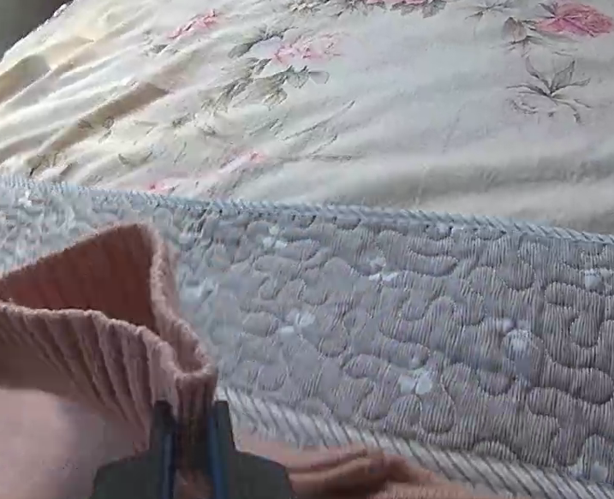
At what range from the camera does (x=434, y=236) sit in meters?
0.34

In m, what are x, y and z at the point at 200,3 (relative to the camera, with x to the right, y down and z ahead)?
(-0.156, -0.408, 0.790)

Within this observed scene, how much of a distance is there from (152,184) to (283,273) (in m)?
0.20

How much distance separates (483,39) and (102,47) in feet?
1.97

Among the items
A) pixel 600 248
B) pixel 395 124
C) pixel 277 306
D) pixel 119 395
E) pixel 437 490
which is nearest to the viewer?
pixel 119 395

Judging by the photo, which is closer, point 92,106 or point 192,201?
point 192,201

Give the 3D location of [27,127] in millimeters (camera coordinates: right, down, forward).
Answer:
(-383, -180, 652)

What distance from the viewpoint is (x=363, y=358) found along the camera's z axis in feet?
0.97

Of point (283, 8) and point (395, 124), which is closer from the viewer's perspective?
point (395, 124)

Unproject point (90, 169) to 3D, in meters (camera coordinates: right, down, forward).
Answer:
(-0.231, -0.091, 0.533)

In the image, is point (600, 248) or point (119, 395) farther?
point (600, 248)

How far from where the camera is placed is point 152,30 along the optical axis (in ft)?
2.55

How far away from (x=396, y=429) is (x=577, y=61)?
1.315 ft

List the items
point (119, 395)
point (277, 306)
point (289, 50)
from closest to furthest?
1. point (119, 395)
2. point (277, 306)
3. point (289, 50)

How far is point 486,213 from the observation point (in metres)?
0.34

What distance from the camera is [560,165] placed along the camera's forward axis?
0.35 m

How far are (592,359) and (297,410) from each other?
0.539ft

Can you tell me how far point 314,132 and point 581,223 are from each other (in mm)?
258

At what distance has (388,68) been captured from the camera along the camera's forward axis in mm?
522

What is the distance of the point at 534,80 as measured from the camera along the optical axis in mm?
441

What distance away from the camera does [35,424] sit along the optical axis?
302 mm

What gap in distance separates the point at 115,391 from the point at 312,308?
0.18 meters

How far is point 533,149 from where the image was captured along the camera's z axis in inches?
14.82
